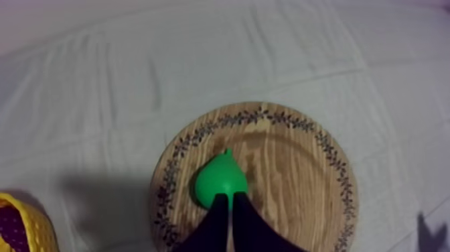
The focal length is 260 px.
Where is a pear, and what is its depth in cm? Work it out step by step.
Position in the image: (218, 178)
Opposite edges: (200, 201), (240, 169)
Span in the image = √((240 − 200)² + (201 − 169)²) = 51 px
Physical span ≈ 7.4 cm
Depth = focal length × physical span ÷ span in the image = 260 × 7.4 ÷ 51 = 37.7 cm
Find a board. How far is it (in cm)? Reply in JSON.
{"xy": [302, 181], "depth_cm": 39.8}
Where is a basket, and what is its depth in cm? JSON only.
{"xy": [31, 230], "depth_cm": 22.9}
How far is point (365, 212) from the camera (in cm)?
39.5
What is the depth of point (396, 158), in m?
0.434
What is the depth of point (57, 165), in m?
0.365
